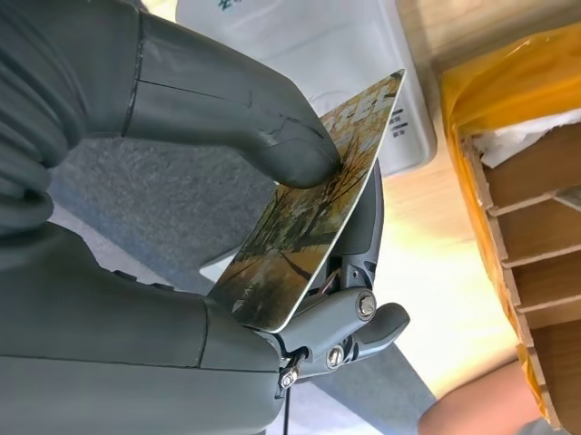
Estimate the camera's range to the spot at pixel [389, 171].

209 millimetres.

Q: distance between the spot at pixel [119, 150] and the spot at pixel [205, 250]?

484 millimetres.

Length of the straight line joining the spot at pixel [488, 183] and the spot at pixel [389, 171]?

56 millimetres.

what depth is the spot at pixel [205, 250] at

1512 millimetres.

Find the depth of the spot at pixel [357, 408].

2632 millimetres.

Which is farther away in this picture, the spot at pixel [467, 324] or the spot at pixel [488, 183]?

The spot at pixel [467, 324].

